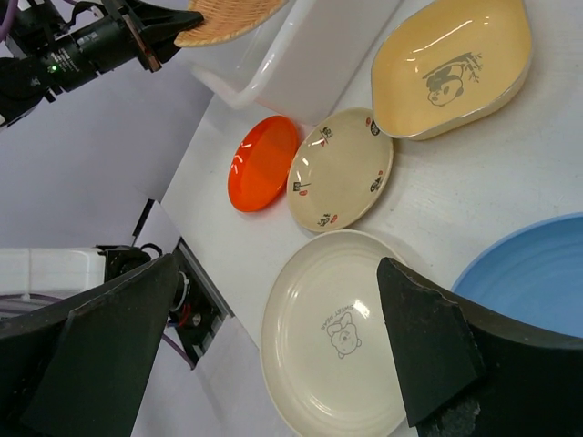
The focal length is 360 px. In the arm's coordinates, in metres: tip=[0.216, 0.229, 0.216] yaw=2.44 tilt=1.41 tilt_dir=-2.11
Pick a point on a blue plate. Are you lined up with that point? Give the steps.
Blue plate: pixel (526, 278)
Where the gripper would land, going straight down: (464, 326)
Error right in the picture ≈ 0.051 m
Error up in the picture ≈ 0.028 m
Picture right, in the arm's axes = (cos(yaw), sin(yaw)) = (cos(2.44), sin(2.44)) = (-0.764, 0.645)
Picture up, in the arm's axes = (-sin(yaw), cos(yaw)) = (-0.645, -0.764)
Move = error right × picture right + error up × picture up = 0.051 × (-0.764, 0.645) + 0.028 × (-0.645, -0.764) = (-0.057, 0.012) m
New position = tip + move = (0.216, 0.229) + (-0.057, 0.012) = (0.159, 0.241) m
Distance to move = √((-0.057)² + 0.012²) = 0.058 m
Lined up (within 0.02 m)? 0.058 ≥ 0.02, so no
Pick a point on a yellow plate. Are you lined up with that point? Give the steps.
Yellow plate: pixel (454, 63)
Where the gripper would land, going straight down: (464, 326)
Error right in the picture ≈ 0.044 m, ignoring height (the point only appears left of the landing spot because of the viewpoint)
Error up in the picture ≈ 0.250 m
Picture right, in the arm's axes = (cos(yaw), sin(yaw)) = (cos(2.44), sin(2.44)) = (-0.764, 0.645)
Picture up, in the arm's axes = (-sin(yaw), cos(yaw)) = (-0.645, -0.764)
Move = error right × picture right + error up × picture up = 0.044 × (-0.764, 0.645) + 0.250 × (-0.645, -0.764) = (-0.195, -0.163) m
New position = tip + move = (0.216, 0.229) + (-0.195, -0.163) = (0.021, 0.066) m
Distance to move = √((-0.195)² + (-0.163)²) = 0.254 m
Lined up (within 0.02 m)? 0.254 ≥ 0.02, so no
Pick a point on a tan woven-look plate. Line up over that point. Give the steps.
Tan woven-look plate: pixel (341, 166)
Where the gripper would land, going straight down: (464, 326)
Error right in the picture ≈ -0.103 m
Error up in the picture ≈ 0.198 m
Picture right, in the arm's axes = (cos(yaw), sin(yaw)) = (cos(2.44), sin(2.44)) = (-0.764, 0.645)
Picture up, in the arm's axes = (-sin(yaw), cos(yaw)) = (-0.645, -0.764)
Move = error right × picture right + error up × picture up = -0.103 × (-0.764, 0.645) + 0.198 × (-0.645, -0.764) = (-0.049, -0.218) m
New position = tip + move = (0.216, 0.229) + (-0.049, -0.218) = (0.167, 0.011) m
Distance to move = √((-0.049)² + (-0.218)²) = 0.223 m
Lined up to begin with (within 0.02 m)? 0.223 ≥ 0.02, so no
